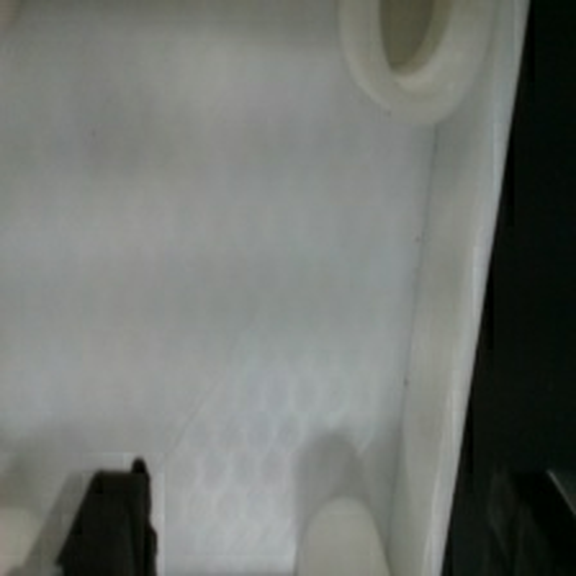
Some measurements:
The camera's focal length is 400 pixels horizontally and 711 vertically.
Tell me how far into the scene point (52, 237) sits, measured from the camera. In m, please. roughly 0.121 m
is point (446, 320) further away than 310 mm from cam no
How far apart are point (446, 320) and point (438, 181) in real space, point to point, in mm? roughly 26 mm
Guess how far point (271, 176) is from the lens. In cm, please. roughly 12.7 cm
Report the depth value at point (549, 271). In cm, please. roughly 15.0 cm
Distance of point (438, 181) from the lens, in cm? roughly 13.5 cm
